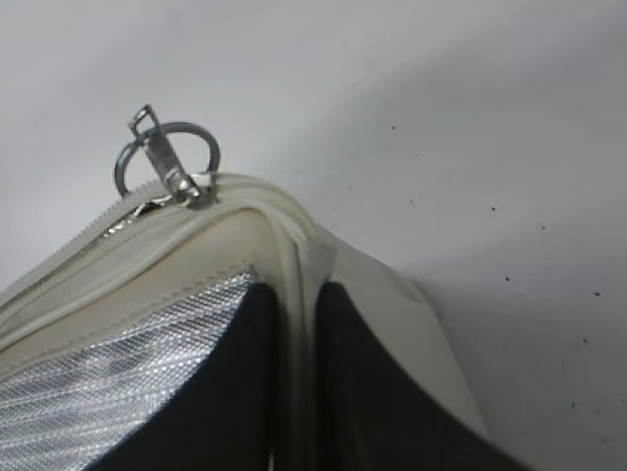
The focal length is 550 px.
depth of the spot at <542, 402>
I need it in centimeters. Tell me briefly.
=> From the viewpoint of this photo, the spot at <542, 402> is 19.2 cm away.
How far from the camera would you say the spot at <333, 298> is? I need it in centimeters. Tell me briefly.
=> The camera sees the spot at <333, 298> at a depth of 10.9 cm.
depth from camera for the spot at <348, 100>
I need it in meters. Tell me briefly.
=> From the lens, the spot at <348, 100> is about 0.254 m away.
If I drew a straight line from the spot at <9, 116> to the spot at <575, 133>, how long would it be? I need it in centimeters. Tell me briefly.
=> The estimated distance from the spot at <575, 133> to the spot at <9, 116> is 34.3 cm.
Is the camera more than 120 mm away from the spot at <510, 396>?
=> yes
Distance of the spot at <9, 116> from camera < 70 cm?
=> yes
